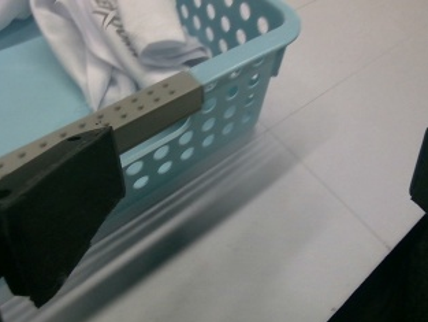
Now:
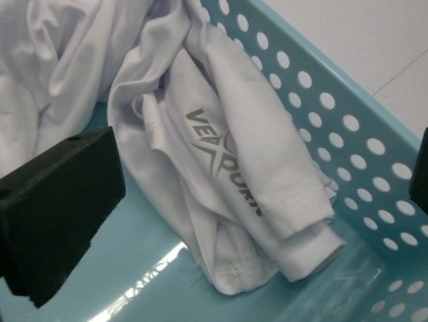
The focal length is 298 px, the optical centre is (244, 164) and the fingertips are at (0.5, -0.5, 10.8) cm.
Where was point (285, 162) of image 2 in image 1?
[154, 11]
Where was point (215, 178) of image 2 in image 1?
[105, 32]
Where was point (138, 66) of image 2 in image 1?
out of view
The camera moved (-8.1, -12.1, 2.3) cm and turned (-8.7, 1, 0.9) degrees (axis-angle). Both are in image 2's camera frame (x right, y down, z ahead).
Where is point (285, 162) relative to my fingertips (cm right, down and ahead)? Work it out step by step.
In image 1: (154, 11)
Lens distortion: small
Without the rotation = (154, 11) rotated by (8.7, -1, -0.9) degrees = (136, -51)
Parallax in y = -51 - 162 = -213 px
Pixels from centre = -51 - 164 = -215 px
Depth = (focal length · move down - pixels from centre · move ahead) / parallax = (298 · (-12.1) - (-215) · 2.3) / (-213) = (-3605.8 - (-494.5)) / (-213) = -3111.3 / (-213) = 14.6 cm
Right of the camera = (x - centre x) · depth / focal length = (285 - 244) · 14.6 / 298 = 2.0 cm
Down from the camera = (y - centre y) · depth / focal length = (162 - 164) · 14.6 / 298 = -0.1 cm
From the fingertips = (right, down, depth) - fingertips = (2.0, -0.1, 14.6) - (0.5, -0.5, 10.8) = (1.5, 0.4, 3.8) cm
If I closed now, would that point be between the fingertips? no
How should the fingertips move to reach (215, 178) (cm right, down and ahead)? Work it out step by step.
In image 1: (105, 32)
Lens distortion: small
Without the rotation = (105, 32) rotated by (8.7, -1, -0.9) degrees = (84, -25)
Parallax in y = -25 - 178 = -203 px
Pixels from centre = -25 - 164 = -189 px
Depth = (focal length · move down - pixels from centre · move ahead) / parallax = (298 · (-12.1) - (-189) · 2.3) / (-203) = (-3605.8 - (-434.7)) / (-203) = -3171.1 / (-203) = 15.6 cm
Right of the camera = (x - centre x) · depth / focal length = (215 - 244) · 15.6 / 298 = -1.5 cm
Down from the camera = (y - centre y) · depth / focal length = (178 - 164) · 15.6 / 298 = 0.7 cm
From the fingertips = (right, down, depth) - fingertips = (-1.5, 0.7, 15.6) - (0.5, -0.5, 10.8) = (-2.0, 1.2, 4.8) cm
If I closed now, would that point be between the fingertips? no
